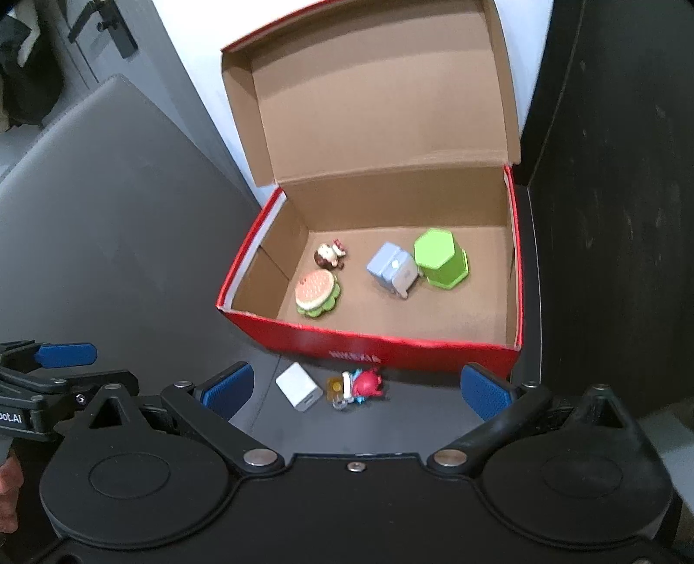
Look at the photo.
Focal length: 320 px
What's the length of the vector from the spot at (463, 203) to the spot at (516, 465) in millimeters? 373 millimetres
What's the camera-distance offset of the spot at (500, 283) beyond the spot at (585, 250) in millimeters? 121 millimetres
Would you say the spot at (463, 203) lies more than 200 millimetres from where the camera is? yes
Between the spot at (516, 465) and the spot at (589, 75), what's closest to the camera? the spot at (516, 465)
Which is closer to where the photo was taken from, the spot at (332, 344) or the spot at (417, 347)? the spot at (417, 347)
